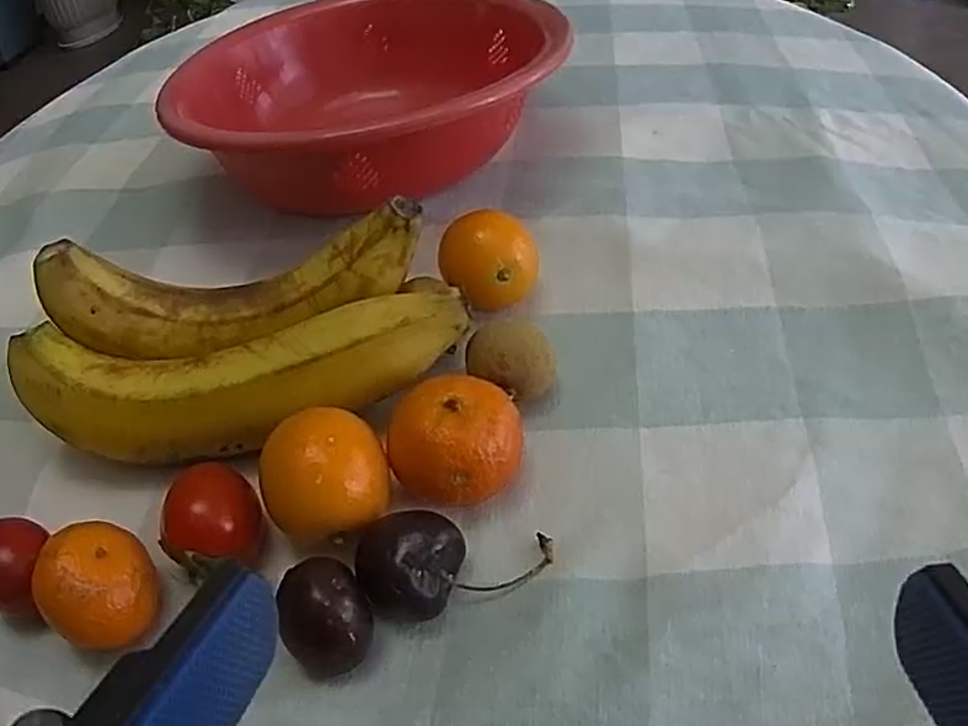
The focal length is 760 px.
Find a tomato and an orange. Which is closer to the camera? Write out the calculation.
Tomato: pixel (10, 543), depth ≈ 17.3 cm
Orange: pixel (454, 426), depth ≈ 20.4 cm
Comparison: 17.3 < 20.4
Closer: tomato
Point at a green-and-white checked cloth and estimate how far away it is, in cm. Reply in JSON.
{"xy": [843, 342], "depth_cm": 25.9}
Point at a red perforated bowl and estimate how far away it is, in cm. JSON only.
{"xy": [345, 103], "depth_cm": 38.8}
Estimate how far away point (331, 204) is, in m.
0.294
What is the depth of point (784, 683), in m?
0.174
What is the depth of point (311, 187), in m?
0.282
